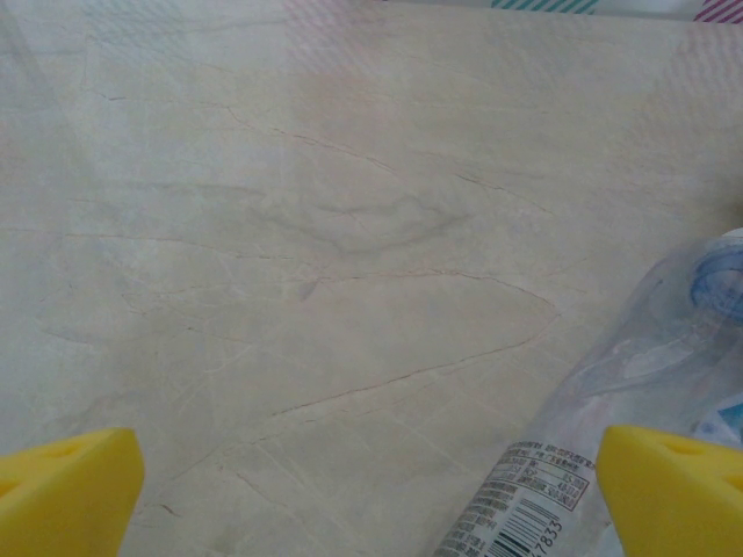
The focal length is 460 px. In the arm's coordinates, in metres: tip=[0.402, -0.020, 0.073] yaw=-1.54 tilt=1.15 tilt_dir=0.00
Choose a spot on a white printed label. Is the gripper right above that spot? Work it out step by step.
White printed label: pixel (538, 482)
Going straight down, the gripper lands at: (355, 516)
Offset right in the image ≈ 0.037 m
Offset up in the image ≈ -0.004 m
Image right, in the arm's axes = (cos(yaw), sin(yaw)) = (cos(-1.54), sin(-1.54)) = (0.031, -1.000)
Image up, in the arm's axes = (-sin(yaw), cos(yaw)) = (1.000, 0.031)
Move = offset right × image right + offset up × image up = 0.037 × (0.031, -1.000) + (-0.004) × (1.000, 0.031) = (-0.003, -0.037) m
Target = tip + move = (0.402, -0.020) + (-0.003, -0.037) = (0.399, -0.057) m
Distance to move = √((-0.003)² + (-0.037)²) = 0.037 m
Lined up (within 0.02 m)? 0.037 ≥ 0.02, so no
